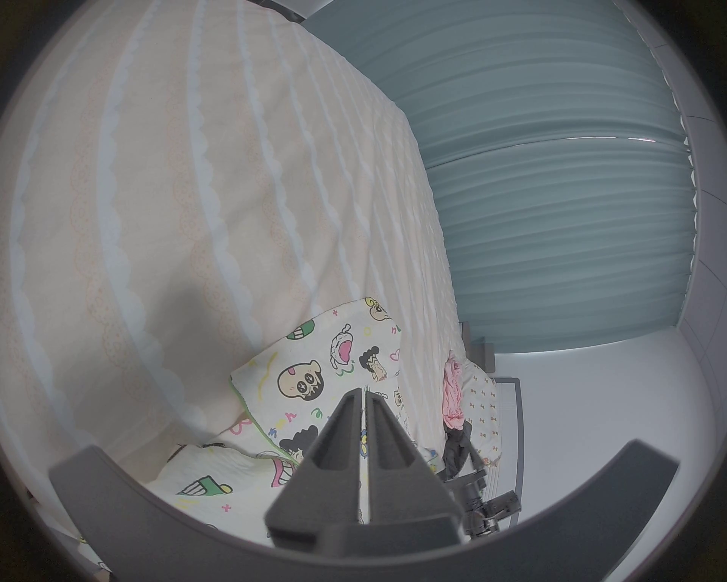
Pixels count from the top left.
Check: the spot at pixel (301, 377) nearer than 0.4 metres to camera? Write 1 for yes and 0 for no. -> 1
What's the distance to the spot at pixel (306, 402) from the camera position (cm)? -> Around 17.2 centimetres.
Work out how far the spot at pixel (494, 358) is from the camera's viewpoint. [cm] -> Approximately 148.1 centimetres.
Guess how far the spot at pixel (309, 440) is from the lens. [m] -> I'd estimate 0.168 metres.
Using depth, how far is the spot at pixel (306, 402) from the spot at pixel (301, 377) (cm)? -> Around 2.5 centimetres.
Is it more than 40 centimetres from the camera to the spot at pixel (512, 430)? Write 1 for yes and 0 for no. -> 1
